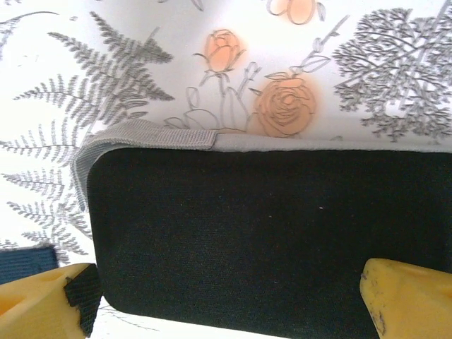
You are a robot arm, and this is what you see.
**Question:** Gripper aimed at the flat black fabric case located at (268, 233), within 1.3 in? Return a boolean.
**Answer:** true

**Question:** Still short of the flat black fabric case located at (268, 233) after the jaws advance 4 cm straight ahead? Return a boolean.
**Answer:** false

